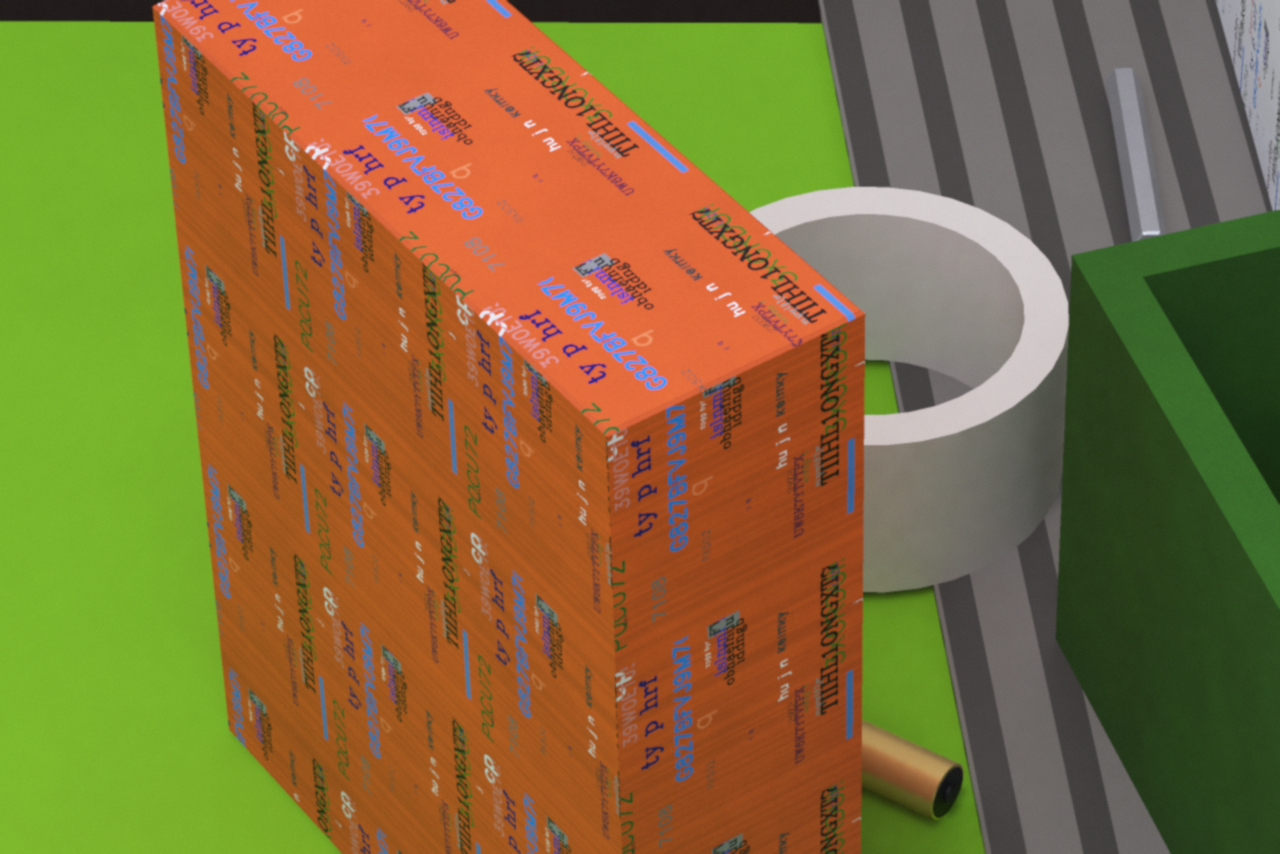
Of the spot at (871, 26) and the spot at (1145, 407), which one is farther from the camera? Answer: The spot at (871, 26)
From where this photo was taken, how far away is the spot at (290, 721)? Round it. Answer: 1.20m
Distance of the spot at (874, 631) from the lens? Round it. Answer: 1.26m
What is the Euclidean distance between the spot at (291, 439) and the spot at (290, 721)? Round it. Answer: 0.10m
